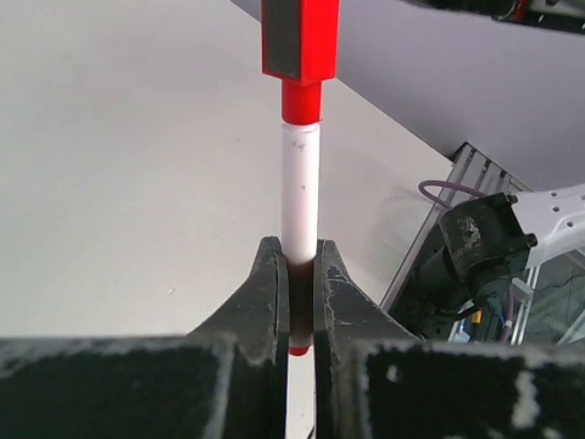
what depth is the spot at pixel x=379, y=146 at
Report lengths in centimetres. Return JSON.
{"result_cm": 68.4}
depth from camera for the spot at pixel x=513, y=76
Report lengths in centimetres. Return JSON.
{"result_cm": 66.5}
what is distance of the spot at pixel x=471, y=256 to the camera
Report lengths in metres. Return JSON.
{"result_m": 0.447}
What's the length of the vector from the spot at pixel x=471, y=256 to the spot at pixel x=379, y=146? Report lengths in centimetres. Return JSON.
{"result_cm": 27.9}
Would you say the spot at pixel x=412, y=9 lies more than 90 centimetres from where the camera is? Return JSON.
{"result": false}
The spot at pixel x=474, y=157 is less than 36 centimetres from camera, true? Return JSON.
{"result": false}
